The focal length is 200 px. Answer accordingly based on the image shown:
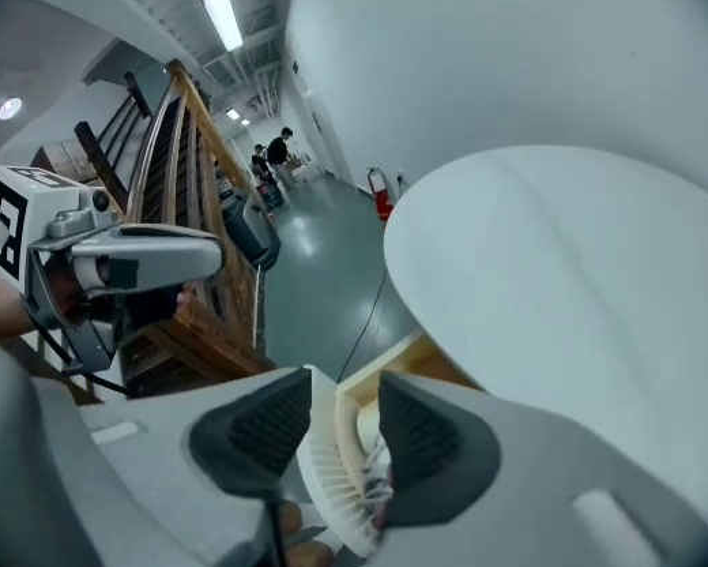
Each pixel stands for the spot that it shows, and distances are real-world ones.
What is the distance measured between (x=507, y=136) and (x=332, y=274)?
1422 mm

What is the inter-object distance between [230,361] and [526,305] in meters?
0.907

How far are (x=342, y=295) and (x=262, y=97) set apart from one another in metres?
5.200

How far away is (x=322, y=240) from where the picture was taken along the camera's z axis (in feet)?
6.994

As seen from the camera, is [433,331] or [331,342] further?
[331,342]

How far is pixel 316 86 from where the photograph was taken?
177.0cm

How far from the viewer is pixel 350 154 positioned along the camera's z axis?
213.3 centimetres

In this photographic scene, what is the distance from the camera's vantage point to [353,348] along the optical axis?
3.784ft

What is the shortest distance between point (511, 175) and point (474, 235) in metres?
0.196

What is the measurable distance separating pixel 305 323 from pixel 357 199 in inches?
72.88

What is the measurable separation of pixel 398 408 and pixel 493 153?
52.6cm

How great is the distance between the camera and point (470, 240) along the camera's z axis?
219mm

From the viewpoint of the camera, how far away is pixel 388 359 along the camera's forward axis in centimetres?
30.2

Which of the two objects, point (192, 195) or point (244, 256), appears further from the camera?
point (244, 256)

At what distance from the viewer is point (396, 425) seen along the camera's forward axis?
85mm

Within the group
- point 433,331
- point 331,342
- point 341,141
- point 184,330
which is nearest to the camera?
point 433,331

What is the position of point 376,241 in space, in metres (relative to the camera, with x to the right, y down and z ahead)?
(0.199, -0.363, 1.769)

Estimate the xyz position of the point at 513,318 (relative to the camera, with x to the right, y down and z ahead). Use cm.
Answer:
(13.1, 3.0, 14.5)

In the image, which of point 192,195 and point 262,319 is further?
point 262,319

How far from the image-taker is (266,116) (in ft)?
12.400

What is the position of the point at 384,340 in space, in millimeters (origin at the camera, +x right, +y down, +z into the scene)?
(171, 315, 1125)

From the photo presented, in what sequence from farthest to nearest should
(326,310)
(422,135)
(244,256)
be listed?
(244,256), (326,310), (422,135)

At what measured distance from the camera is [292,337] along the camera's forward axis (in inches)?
52.66
